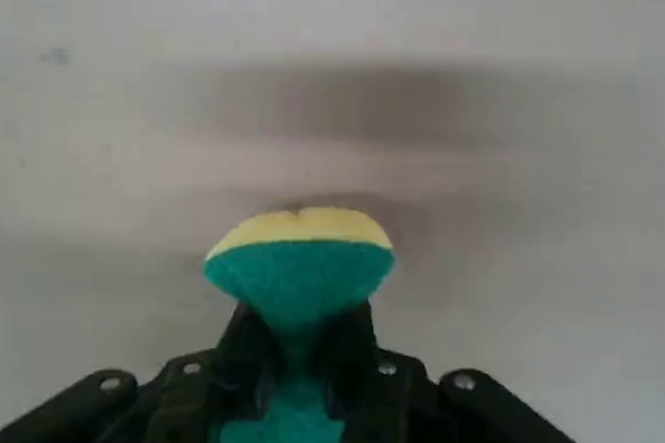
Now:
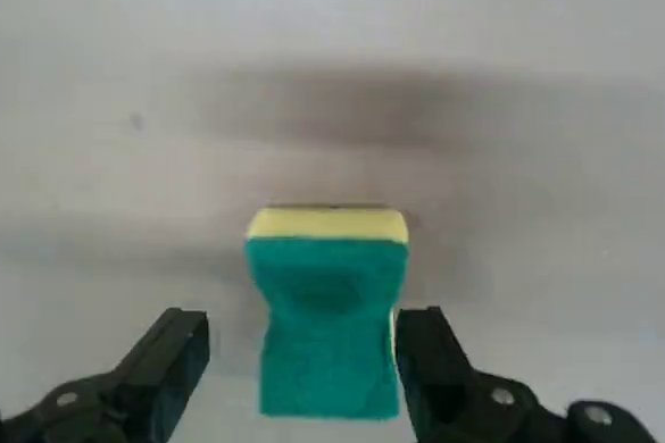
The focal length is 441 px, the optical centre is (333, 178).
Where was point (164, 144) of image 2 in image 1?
[92, 79]
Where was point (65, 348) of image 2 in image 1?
[9, 324]
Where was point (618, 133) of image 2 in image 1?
[617, 33]
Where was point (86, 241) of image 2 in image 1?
[19, 199]
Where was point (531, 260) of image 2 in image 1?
[523, 194]
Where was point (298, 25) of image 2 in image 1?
out of view
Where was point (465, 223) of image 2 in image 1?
[444, 153]
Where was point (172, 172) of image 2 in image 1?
[105, 111]
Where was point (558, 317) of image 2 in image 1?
[558, 260]
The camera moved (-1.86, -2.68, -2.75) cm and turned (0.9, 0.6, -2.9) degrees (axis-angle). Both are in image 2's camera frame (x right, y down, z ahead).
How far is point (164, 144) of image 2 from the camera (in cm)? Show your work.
In image 1: (92, 79)
Lens distortion: small
Without the rotation = (92, 79) rotated by (-0.9, -0.6, 2.9) degrees = (92, 74)
Parallax in x = 92 - 164 = -72 px
Pixels from centre = 92 - 333 = -241 px
Depth = (focal length * move right - pixels from centre * move ahead) / parallax = (441 * (-1.86) - (-241) * (-2.75)) / (-72) = (-820.26 - 662.75) / (-72) = -1483.01 / (-72) = 20.6 cm
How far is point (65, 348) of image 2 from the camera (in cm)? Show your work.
In image 1: (9, 324)
Lens distortion: small
Without the rotation = (9, 324) rotated by (-0.9, -0.6, 2.9) degrees = (-7, 316)
Parallax in x = -7 - 65 = -72 px
Pixels from centre = -7 - 333 = -340 px
Depth = (focal length * move right - pixels from centre * move ahead) / parallax = (441 * (-1.86) - (-340) * (-2.75)) / (-72) = (-820.26 - 935) / (-72) = -1755.26 / (-72) = 24.4 cm
